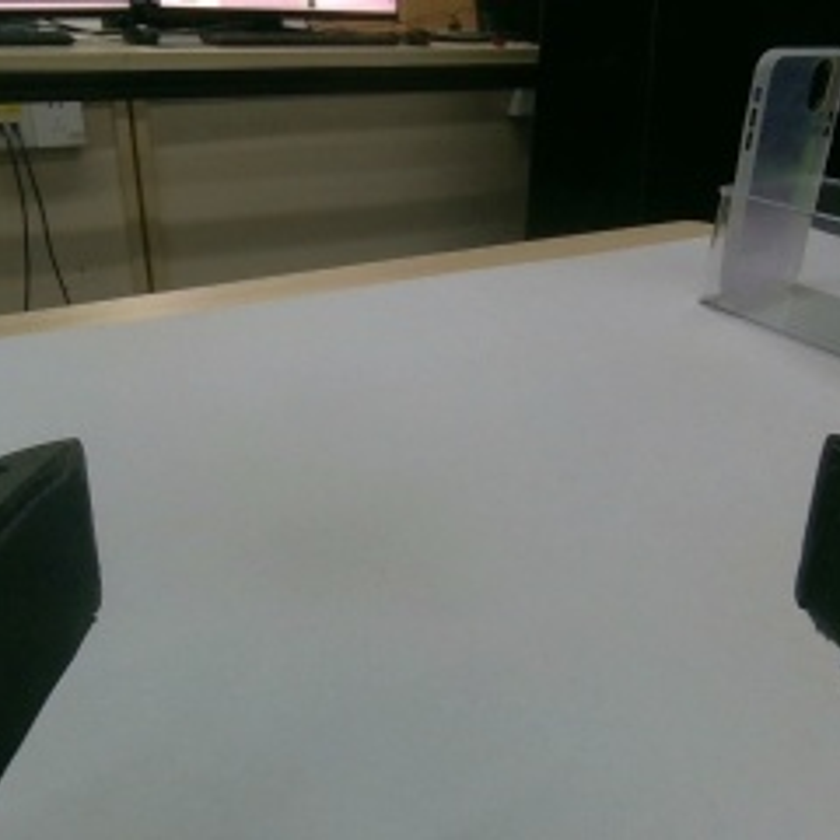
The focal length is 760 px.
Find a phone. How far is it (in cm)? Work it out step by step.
Pixel: (799, 75)
Edge pixels: (748, 302), (806, 50)
Apparent size = sqrt((806 - 748)^2 + (302 - 50)^2) = 259 px
True size: about 14.1 cm
Distance from the camera = focal length * true size / apparent size = 760 * 14.1 / 259 = 41.4 cm
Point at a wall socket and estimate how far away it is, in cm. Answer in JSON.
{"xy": [47, 120], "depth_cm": 128.1}
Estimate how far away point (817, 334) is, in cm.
42.2
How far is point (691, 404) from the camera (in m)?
0.360
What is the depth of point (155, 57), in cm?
125.4
